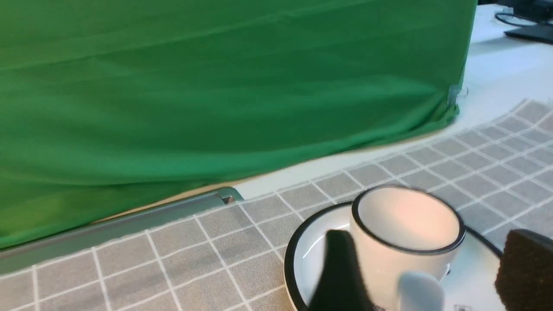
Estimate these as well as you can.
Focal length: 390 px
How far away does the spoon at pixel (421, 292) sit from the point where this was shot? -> 269mm.
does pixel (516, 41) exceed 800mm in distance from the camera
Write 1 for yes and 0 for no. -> 1
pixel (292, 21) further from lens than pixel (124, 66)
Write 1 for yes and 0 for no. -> 1
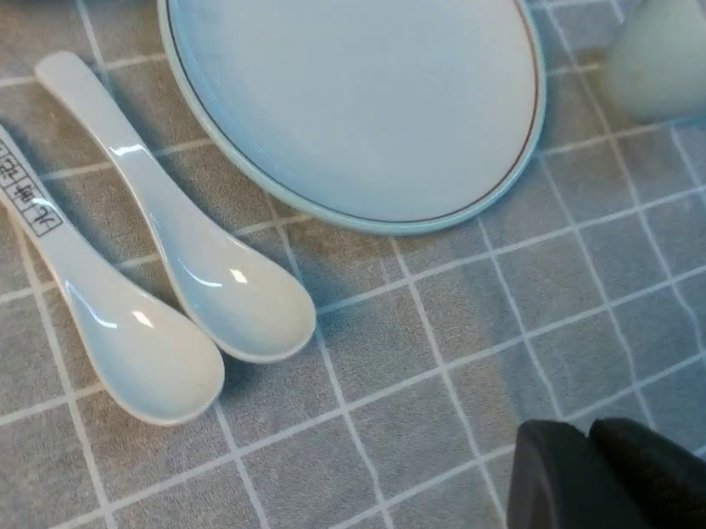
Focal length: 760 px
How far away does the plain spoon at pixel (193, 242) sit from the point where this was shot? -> 290mm.
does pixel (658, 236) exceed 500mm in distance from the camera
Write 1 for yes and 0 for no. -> 0
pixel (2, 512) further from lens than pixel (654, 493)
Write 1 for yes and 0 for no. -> 1
